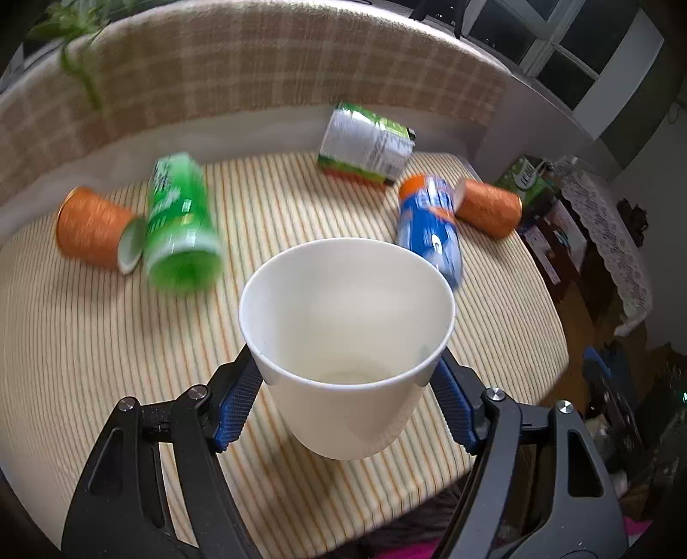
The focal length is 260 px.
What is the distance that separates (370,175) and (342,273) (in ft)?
0.65

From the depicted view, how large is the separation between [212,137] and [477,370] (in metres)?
0.39

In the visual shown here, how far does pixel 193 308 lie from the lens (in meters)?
0.20

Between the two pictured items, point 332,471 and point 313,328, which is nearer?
point 313,328

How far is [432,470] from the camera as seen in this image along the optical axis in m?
0.18

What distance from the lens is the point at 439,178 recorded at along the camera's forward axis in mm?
262

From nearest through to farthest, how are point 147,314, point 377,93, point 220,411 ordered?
point 220,411 → point 147,314 → point 377,93

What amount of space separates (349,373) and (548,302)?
35.6 centimetres

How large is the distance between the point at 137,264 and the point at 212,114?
0.18m

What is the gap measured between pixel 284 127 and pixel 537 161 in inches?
31.47

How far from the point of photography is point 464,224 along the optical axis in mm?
336

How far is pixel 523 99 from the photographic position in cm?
36.4

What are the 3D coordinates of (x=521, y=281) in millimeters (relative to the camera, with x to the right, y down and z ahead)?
(255, 13, 320)

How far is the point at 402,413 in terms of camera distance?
0.300ft

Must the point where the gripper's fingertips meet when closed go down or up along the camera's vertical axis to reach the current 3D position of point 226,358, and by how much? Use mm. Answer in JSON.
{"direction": "down", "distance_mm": 33}

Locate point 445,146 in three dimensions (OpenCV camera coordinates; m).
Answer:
(0.197, -0.244, 0.447)

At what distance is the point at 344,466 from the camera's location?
171mm

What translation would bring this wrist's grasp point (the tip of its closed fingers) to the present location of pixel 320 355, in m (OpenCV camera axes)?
(-0.013, 0.012, 0.013)

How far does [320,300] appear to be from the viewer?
0.429 feet

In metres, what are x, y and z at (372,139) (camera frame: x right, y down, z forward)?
(0.029, -0.139, 0.253)

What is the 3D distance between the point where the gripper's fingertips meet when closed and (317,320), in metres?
0.02

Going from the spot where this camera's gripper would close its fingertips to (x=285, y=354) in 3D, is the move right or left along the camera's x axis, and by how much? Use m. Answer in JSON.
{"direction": "left", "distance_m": 0.029}

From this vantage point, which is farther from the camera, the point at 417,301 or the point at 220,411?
the point at 417,301

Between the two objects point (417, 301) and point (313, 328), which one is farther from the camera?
point (313, 328)

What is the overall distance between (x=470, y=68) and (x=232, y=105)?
1.107ft

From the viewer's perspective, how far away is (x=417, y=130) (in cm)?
38.3

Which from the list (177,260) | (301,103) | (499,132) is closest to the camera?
(177,260)
